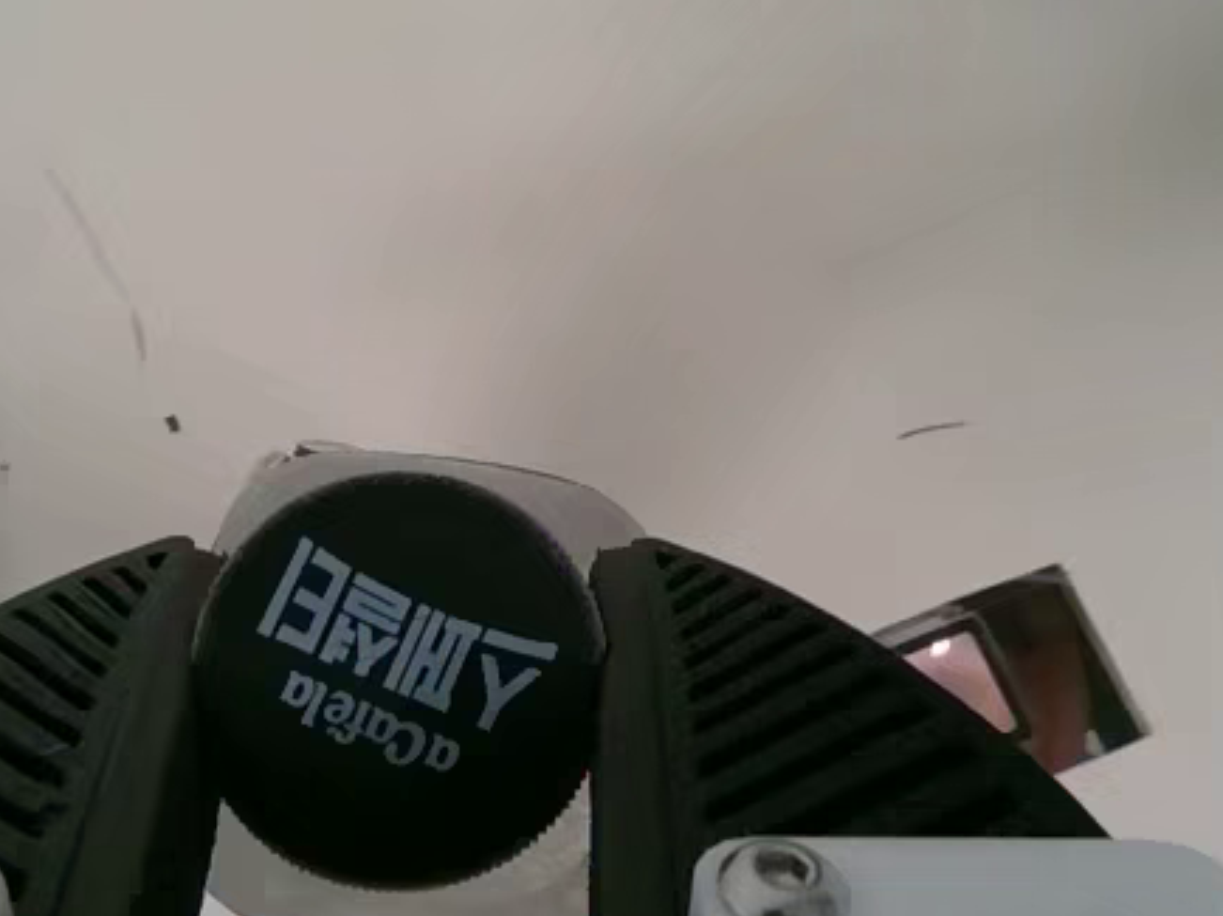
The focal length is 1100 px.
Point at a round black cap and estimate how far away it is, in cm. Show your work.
Position in the image: (398, 632)
Edges: (397, 474), (397, 886)
Span in the image = 886 − 474 = 412 px
True span ≈ 3.9 cm
Distance from the camera = focal length × true span ÷ span in the image = 1100 × 3.9 ÷ 412 = 10.4 cm
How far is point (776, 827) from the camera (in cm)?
8.1
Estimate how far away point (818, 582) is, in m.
0.365
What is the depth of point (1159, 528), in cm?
37.1
